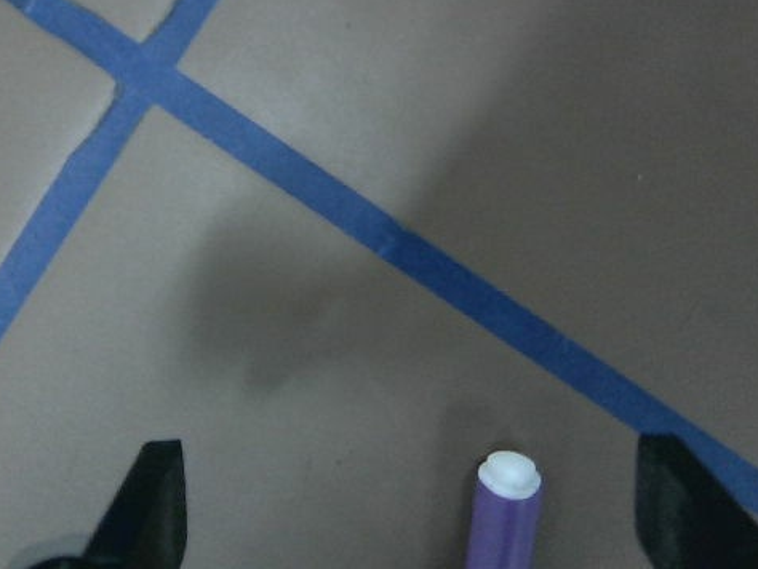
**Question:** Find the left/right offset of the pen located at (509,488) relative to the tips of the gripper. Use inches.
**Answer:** I'd say 1.0 inches to the right.

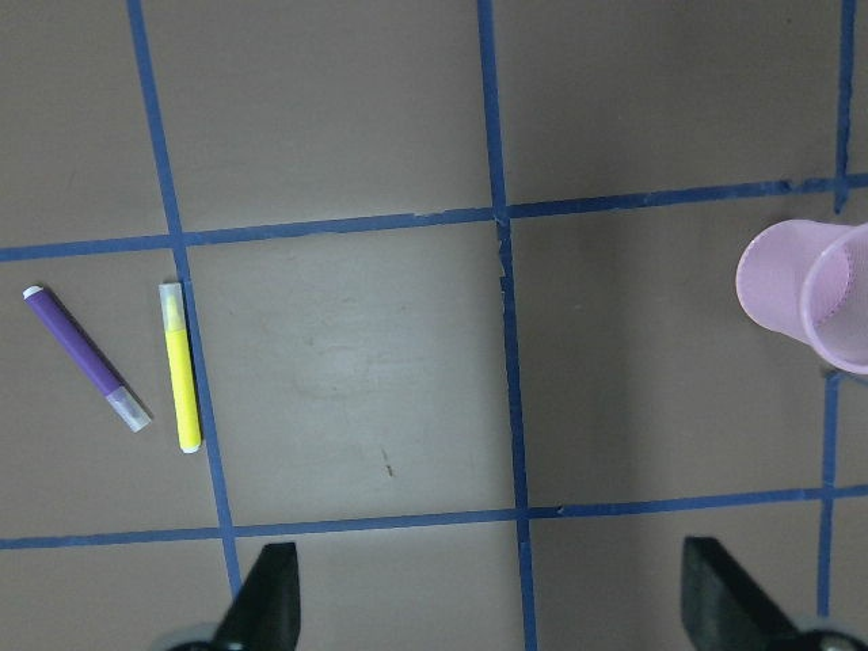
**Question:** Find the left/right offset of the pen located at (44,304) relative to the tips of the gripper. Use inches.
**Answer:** I'd say 12.2 inches to the left.

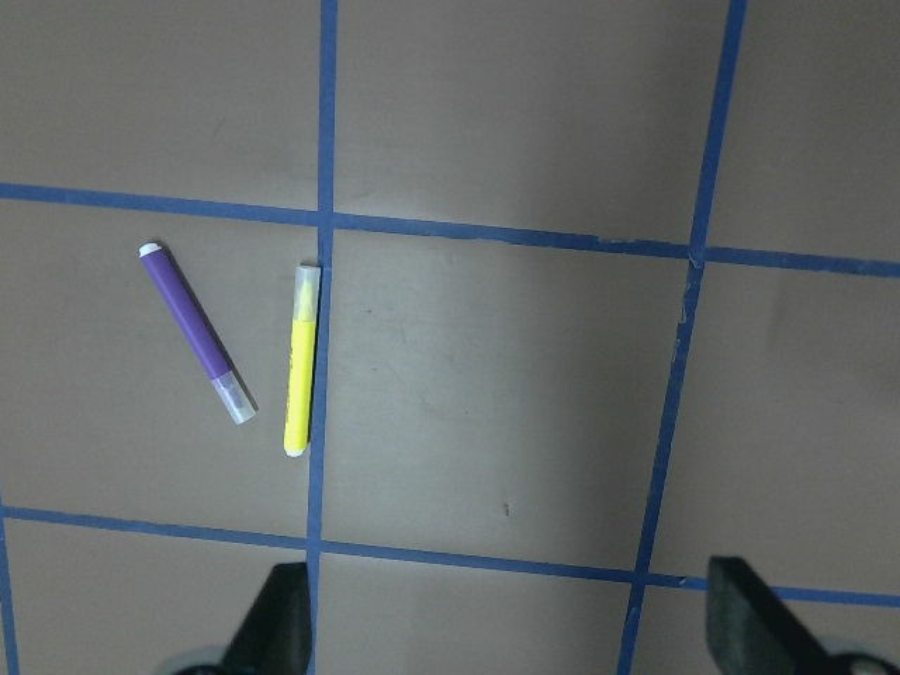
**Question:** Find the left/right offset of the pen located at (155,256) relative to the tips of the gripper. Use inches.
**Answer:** I'd say 8.2 inches to the left.

